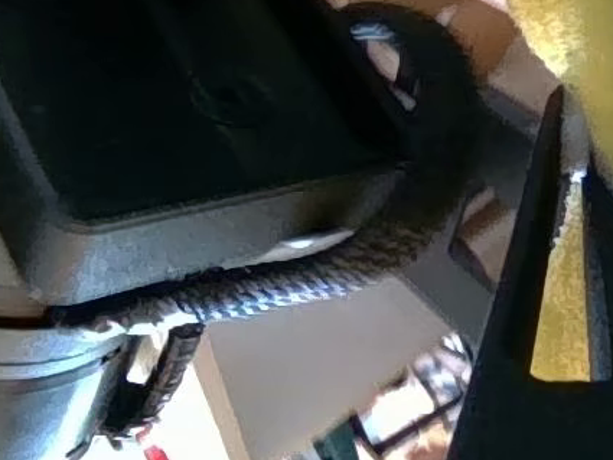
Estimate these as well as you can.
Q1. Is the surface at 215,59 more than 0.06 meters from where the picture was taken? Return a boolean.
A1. True

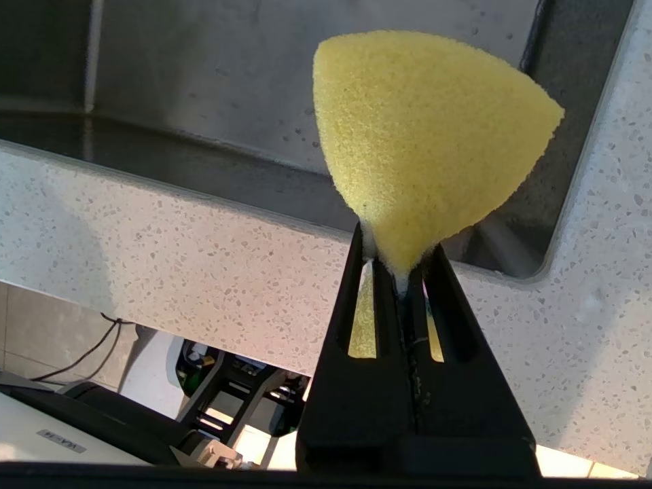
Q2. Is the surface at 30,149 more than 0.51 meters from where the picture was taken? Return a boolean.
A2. False

